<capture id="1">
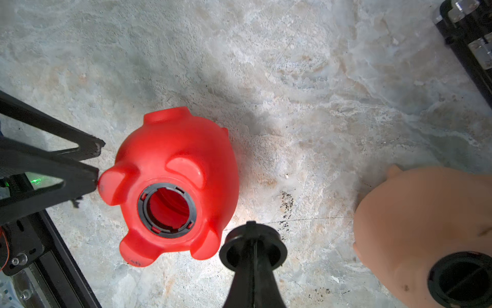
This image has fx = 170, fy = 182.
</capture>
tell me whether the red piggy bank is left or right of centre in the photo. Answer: Left
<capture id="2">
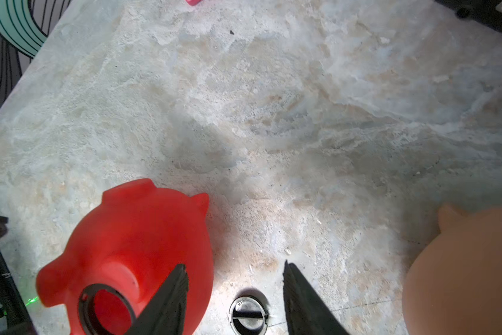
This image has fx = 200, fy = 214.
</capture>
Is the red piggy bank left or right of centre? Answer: Left
